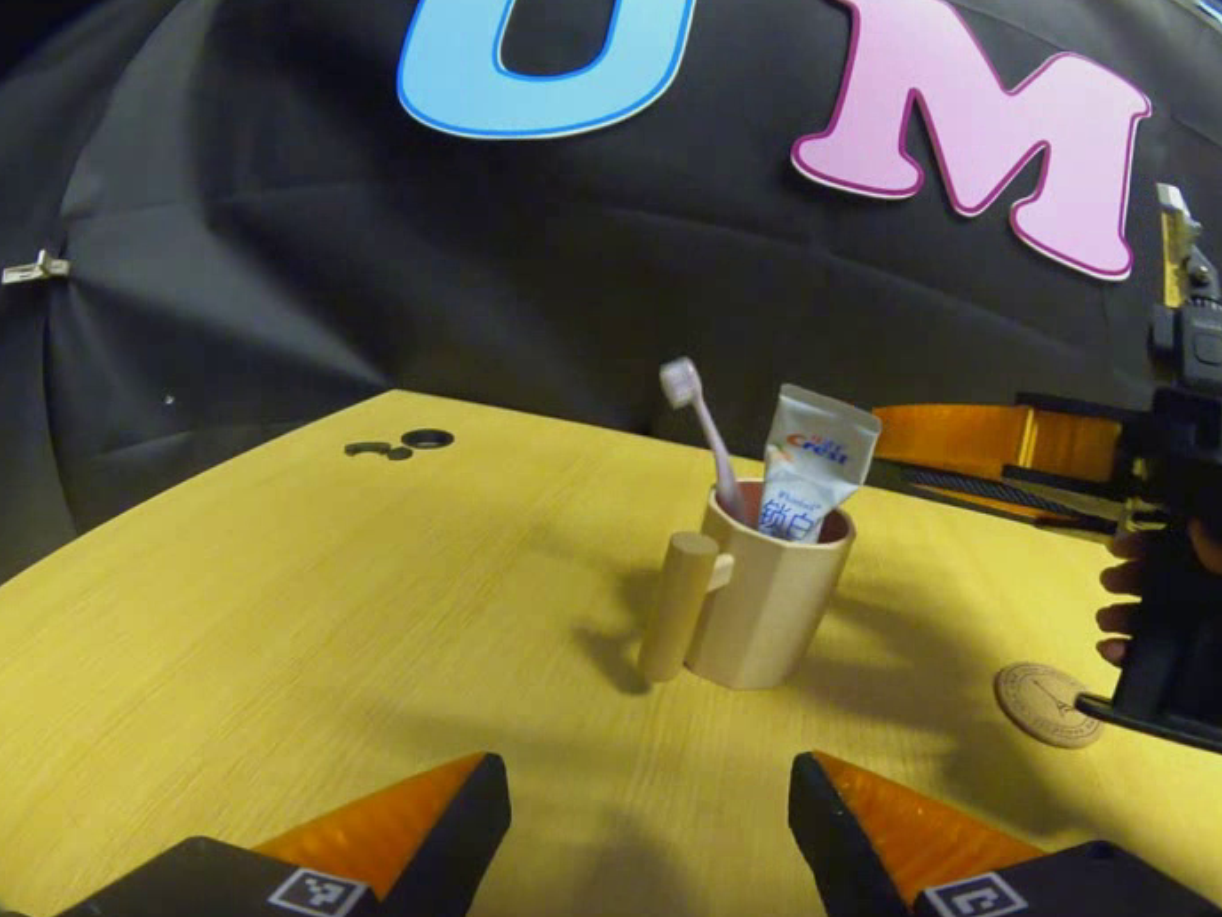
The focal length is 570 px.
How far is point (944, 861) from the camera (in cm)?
8.2
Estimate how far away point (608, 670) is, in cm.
28.2
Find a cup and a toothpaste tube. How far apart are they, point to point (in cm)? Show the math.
Cup: at (766, 608), depth ≈ 25.8 cm
Toothpaste tube: at (814, 466), depth ≈ 24.2 cm
Difference in the image plane ≈ 7.6 cm
Depth difference = 25.8 - 24.2 = 1.6 cm
Total distance = √(difference in the image plane² + depth difference²) = √(7.6² + 1.6²) = 7.8 cm
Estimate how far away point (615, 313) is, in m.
0.53
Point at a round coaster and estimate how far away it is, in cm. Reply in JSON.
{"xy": [1045, 702], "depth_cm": 28.3}
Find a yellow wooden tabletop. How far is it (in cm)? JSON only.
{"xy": [269, 626], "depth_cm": 25.4}
